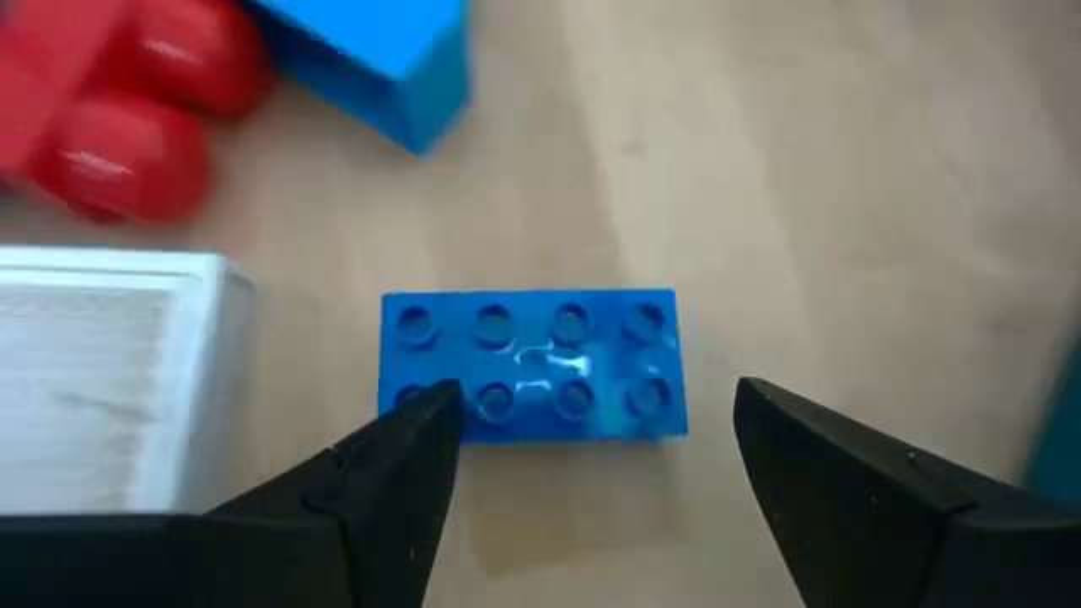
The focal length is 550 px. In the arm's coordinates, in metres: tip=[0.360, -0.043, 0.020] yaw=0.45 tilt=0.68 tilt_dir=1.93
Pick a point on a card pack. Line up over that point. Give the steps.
Card pack: at (102, 389)
Spot straight below the gripper: (592, 404)
Gap right in the image ≈ -0.095 m
Gap up in the image ≈ 0.000 m
Image right, in the arm's axes = (cos(yaw), sin(yaw)) = (cos(0.45), sin(0.45)) = (0.900, 0.435)
Image up, in the arm's axes = (-sin(yaw), cos(yaw)) = (-0.435, 0.900)
Move = gap right · image right + gap up · image up = -0.095 · (0.900, 0.435) + 0.000 · (-0.435, 0.900) = (-0.086, -0.041) m
Goal = tip + move = (0.360, -0.043) + (-0.086, -0.041) = (0.274, -0.084) m
Distance to move = √((-0.086)² + (-0.041)²) = 0.095 m
Lined up to begin with (within 0.02 m)? 0.095 ≥ 0.02, so no
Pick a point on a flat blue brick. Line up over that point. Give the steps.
Flat blue brick: at (532, 362)
Spot straight below the gripper: (592, 404)
Gap right in the image ≈ -0.013 m
Gap up in the image ≈ 0.008 m
Image right, in the arm's axes = (cos(yaw), sin(yaw)) = (cos(0.45), sin(0.45)) = (0.900, 0.435)
Image up, in the arm's axes = (-sin(yaw), cos(yaw)) = (-0.435, 0.900)
Move = gap right · image right + gap up · image up = -0.013 · (0.900, 0.435) + 0.008 · (-0.435, 0.900) = (-0.015, 0.002) m
Goal = tip + move = (0.360, -0.043) + (-0.015, 0.002) = (0.345, -0.041) m
Distance to move = √((-0.015)² + 0.002²) = 0.015 m
Lined up to begin with (within 0.02 m)? 0.015 < 0.02, so yes
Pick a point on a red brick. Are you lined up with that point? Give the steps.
Red brick: at (119, 102)
Spot straight below the gripper: (592, 404)
Gap right in the image ≈ -0.101 m
Gap up in the image ≈ 0.061 m
Image right, in the arm's axes = (cos(yaw), sin(yaw)) = (cos(0.45), sin(0.45)) = (0.900, 0.435)
Image up, in the arm's axes = (-sin(yaw), cos(yaw)) = (-0.435, 0.900)
Move = gap right · image right + gap up · image up = -0.101 · (0.900, 0.435) + 0.061 · (-0.435, 0.900) = (-0.117, 0.011) m
Goal = tip + move = (0.360, -0.043) + (-0.117, 0.011) = (0.243, -0.032) m
Distance to move = √((-0.117)² + 0.011²) = 0.118 m
Lined up (within 0.02 m)? 0.118 ≥ 0.02, so no
